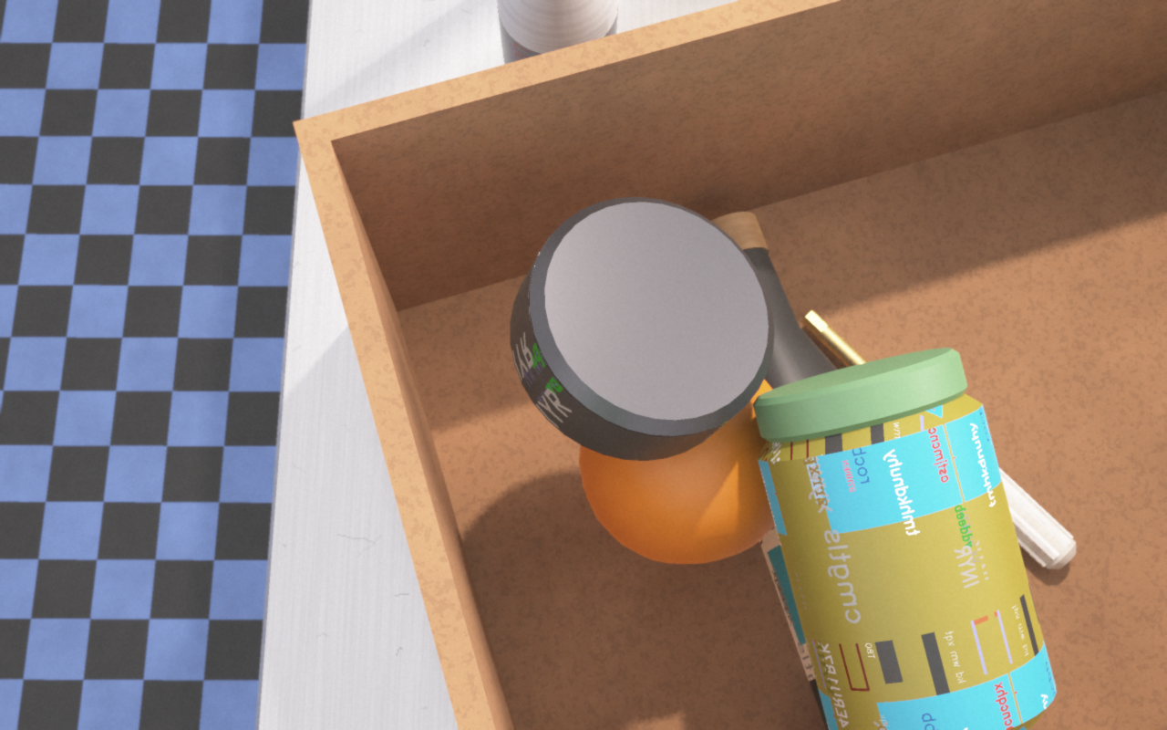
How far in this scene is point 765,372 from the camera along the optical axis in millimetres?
441

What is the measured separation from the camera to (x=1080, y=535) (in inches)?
22.44

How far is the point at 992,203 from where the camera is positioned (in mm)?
616

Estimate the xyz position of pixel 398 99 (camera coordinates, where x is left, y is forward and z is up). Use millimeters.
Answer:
(62, 445, 88)

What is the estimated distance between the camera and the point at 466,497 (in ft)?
1.884

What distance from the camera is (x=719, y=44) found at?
0.460 meters

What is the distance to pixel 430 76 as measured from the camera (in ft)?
2.096

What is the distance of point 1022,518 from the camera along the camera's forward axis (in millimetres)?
556

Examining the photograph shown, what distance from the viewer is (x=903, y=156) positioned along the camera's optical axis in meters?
0.610

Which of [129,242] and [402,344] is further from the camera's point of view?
[129,242]

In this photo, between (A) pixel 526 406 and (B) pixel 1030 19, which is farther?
(A) pixel 526 406

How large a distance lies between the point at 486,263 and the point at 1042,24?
0.246 metres

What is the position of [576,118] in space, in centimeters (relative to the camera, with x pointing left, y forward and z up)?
(0.2, 47.9, 8.8)

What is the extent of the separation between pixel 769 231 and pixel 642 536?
0.194m

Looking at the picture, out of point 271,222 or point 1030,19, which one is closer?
point 1030,19

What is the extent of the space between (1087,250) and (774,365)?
0.579 feet

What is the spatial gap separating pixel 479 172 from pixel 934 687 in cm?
24.0
